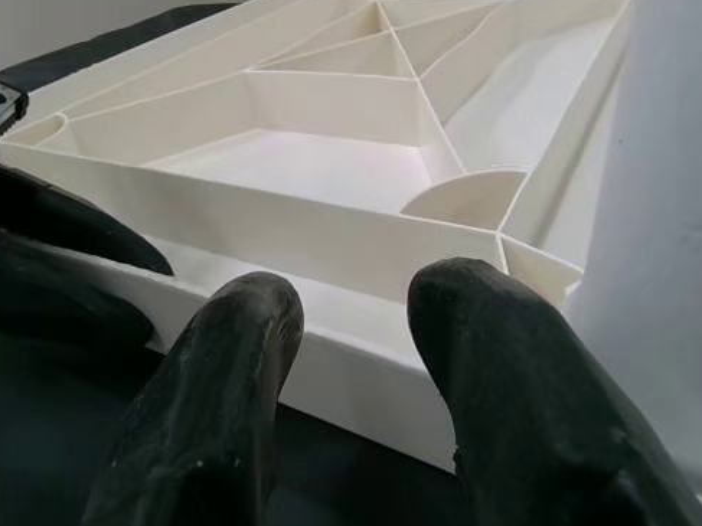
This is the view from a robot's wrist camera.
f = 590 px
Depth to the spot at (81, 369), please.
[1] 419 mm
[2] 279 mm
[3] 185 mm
[3] 185 mm
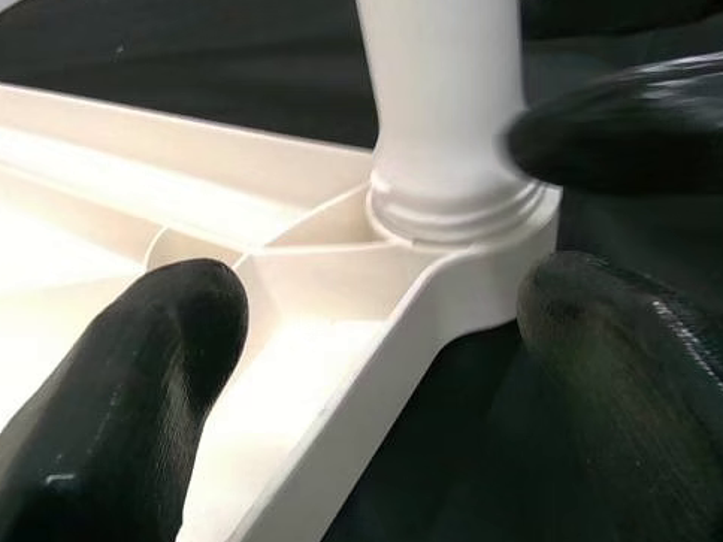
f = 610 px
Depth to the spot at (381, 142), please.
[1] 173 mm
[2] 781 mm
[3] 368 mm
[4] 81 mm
[1] 173 mm
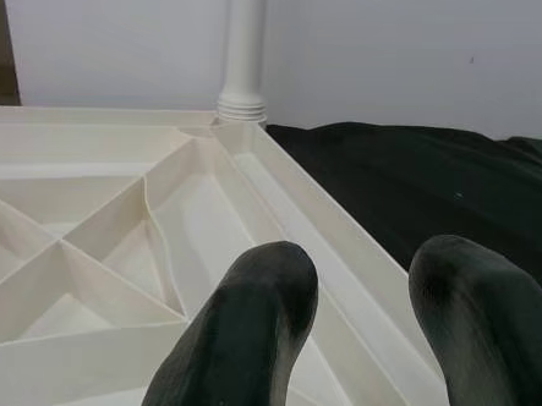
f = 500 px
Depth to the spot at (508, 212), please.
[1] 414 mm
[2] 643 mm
[1] 414 mm
